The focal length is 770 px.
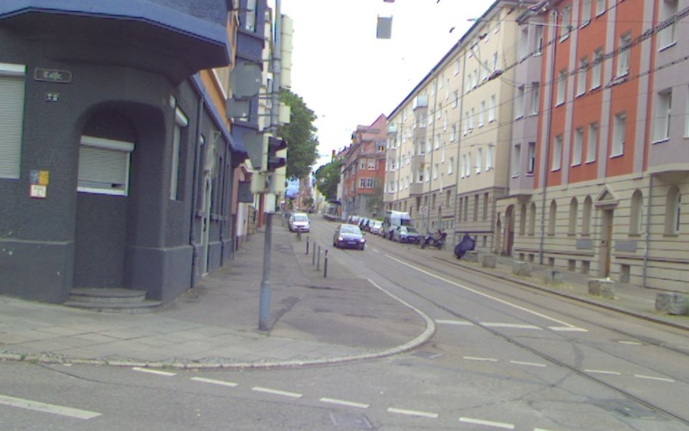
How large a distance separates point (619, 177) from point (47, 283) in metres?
27.0

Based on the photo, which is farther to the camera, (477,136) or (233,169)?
(477,136)

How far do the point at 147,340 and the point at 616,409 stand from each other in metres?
5.85

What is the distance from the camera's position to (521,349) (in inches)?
499

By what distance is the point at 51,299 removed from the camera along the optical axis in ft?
38.8

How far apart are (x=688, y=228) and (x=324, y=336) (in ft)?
63.8

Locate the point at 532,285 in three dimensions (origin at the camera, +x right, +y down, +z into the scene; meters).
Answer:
(6.80, 2.45, 27.86)

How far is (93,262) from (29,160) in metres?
1.99

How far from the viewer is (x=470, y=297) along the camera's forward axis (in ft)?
74.0

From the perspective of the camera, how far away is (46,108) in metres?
11.9

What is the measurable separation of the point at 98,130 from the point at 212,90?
25.2ft

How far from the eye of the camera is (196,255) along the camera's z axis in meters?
17.4

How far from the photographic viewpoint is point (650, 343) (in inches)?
574

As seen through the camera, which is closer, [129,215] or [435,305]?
[129,215]

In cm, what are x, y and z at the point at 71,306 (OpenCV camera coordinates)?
(-425, 136, 1187)

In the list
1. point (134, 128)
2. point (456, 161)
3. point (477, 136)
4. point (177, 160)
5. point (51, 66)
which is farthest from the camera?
point (456, 161)

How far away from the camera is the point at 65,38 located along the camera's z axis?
11.6m

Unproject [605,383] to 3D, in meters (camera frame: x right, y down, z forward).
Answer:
(3.45, 2.15, 10.14)

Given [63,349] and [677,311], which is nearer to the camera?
[63,349]

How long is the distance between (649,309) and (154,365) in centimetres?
1638

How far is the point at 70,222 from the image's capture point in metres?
12.0

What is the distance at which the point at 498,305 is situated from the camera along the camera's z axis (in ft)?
67.6

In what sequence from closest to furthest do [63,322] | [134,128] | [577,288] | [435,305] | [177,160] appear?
1. [63,322]
2. [134,128]
3. [177,160]
4. [435,305]
5. [577,288]
